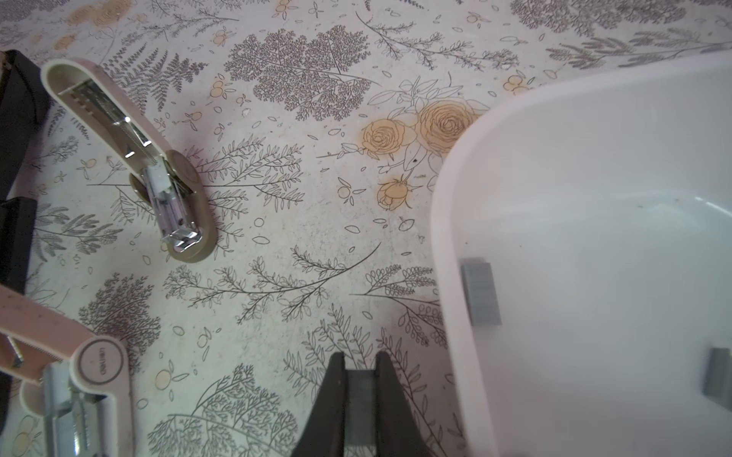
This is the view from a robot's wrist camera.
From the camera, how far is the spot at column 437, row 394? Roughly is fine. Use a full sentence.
Along the camera's viewing axis, the spot at column 437, row 394 is 0.11 m out.
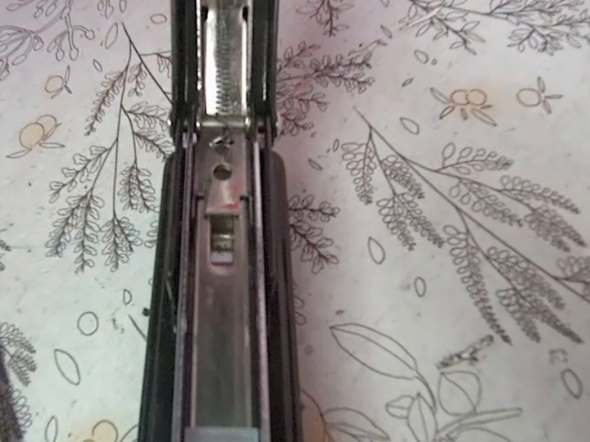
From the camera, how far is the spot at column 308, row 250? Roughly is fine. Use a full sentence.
Along the camera's viewing axis, the spot at column 308, row 250 is 0.14 m out.
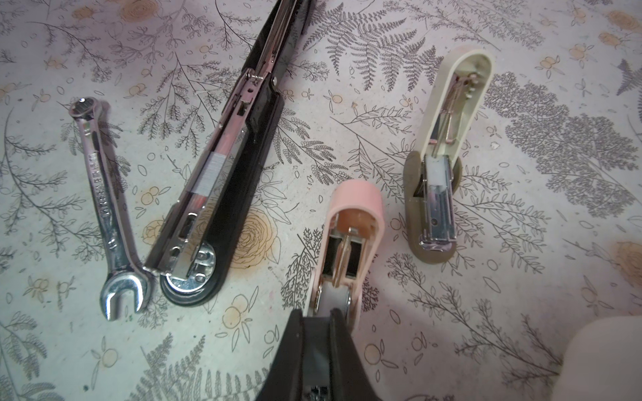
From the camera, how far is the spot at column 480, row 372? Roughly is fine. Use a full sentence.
Along the camera's viewing axis, the spot at column 480, row 372 is 0.12 m out.
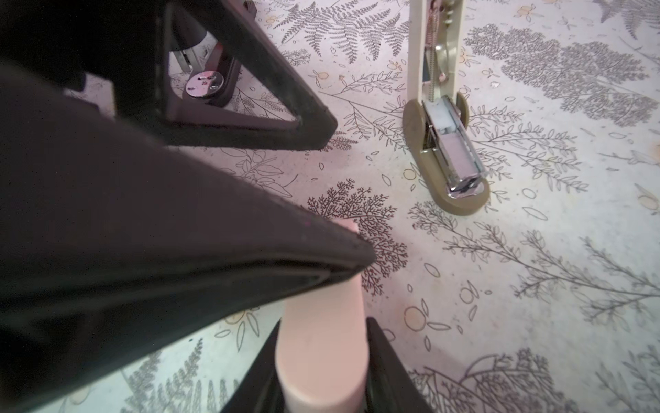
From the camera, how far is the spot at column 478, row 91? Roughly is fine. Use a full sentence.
Along the camera's viewing axis, the spot at column 478, row 91 is 0.17 m out.
